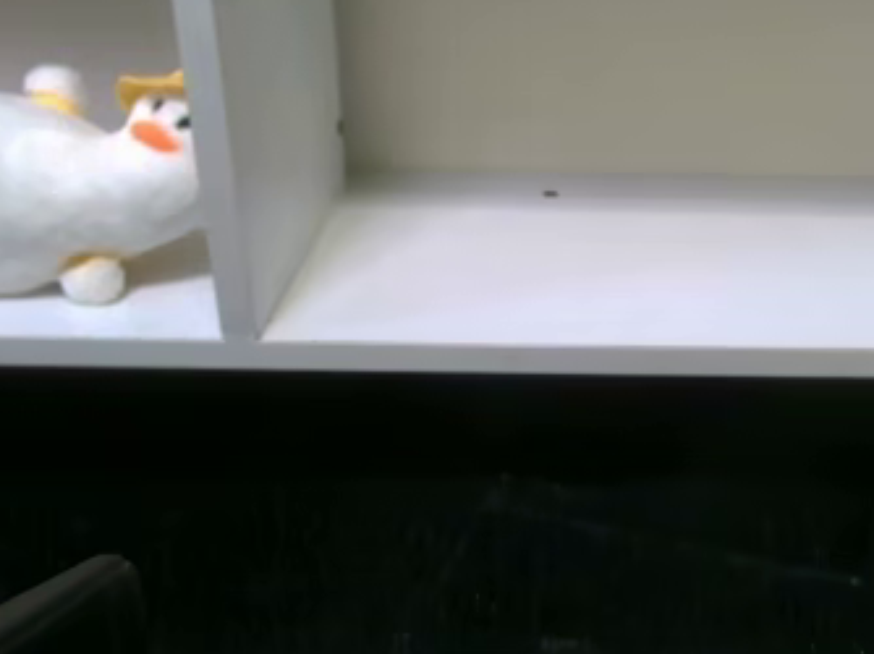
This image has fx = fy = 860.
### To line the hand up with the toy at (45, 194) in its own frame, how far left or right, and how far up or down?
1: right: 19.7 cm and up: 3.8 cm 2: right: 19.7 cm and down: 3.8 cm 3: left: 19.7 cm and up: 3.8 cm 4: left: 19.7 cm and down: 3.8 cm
4

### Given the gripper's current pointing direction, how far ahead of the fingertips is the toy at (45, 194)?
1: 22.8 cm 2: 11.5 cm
1

